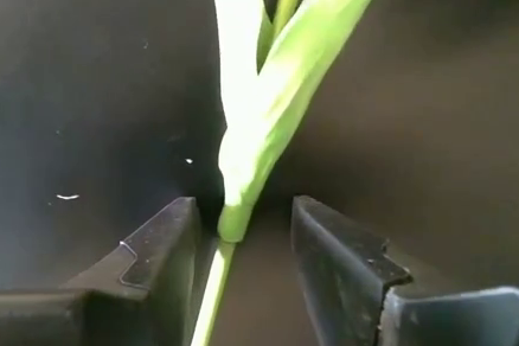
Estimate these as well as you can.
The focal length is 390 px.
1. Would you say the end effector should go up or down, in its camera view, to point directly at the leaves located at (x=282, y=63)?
up
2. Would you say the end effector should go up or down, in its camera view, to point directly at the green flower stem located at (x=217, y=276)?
down
